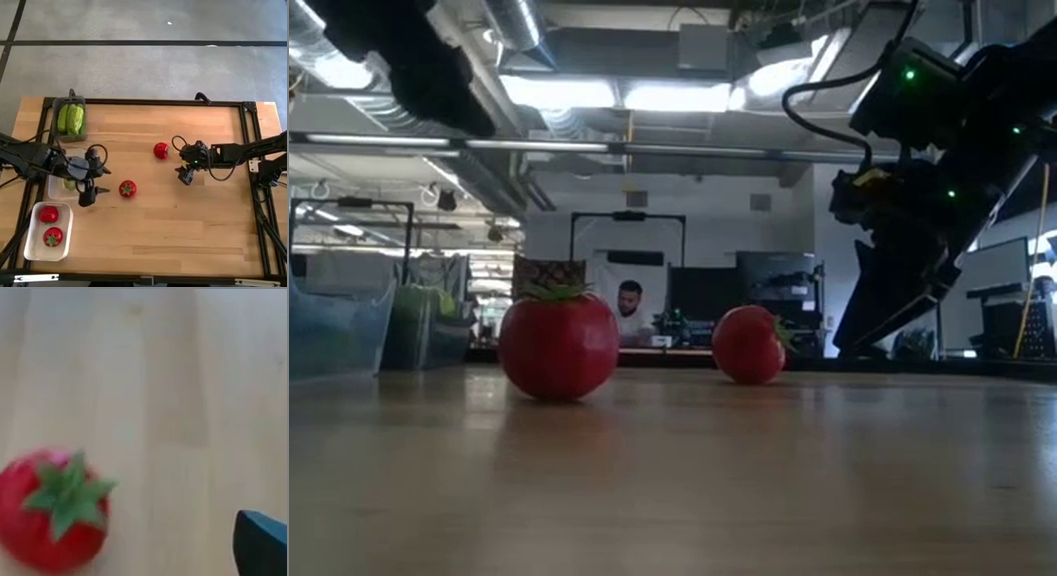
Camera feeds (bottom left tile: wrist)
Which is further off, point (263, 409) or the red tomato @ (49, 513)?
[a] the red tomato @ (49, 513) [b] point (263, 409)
[b]
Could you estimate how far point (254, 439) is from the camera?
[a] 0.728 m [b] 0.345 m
[b]
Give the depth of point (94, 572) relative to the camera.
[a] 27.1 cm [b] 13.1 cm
[a]
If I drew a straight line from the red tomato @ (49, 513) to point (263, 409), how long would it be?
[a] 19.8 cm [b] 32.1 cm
[a]
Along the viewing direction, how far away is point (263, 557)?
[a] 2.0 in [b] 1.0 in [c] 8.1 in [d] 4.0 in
[d]
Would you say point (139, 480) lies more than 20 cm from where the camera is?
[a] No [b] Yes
[b]
